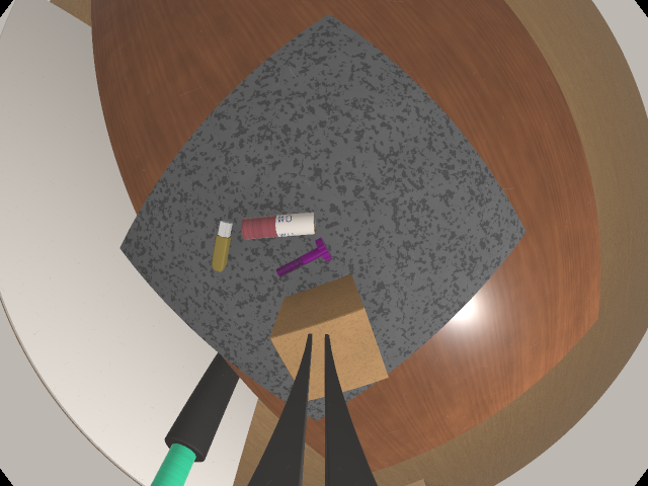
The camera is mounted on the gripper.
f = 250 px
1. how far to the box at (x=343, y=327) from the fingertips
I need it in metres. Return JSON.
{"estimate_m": 0.061}
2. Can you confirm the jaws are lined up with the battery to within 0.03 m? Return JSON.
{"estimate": false}
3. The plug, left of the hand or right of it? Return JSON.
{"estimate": "left"}
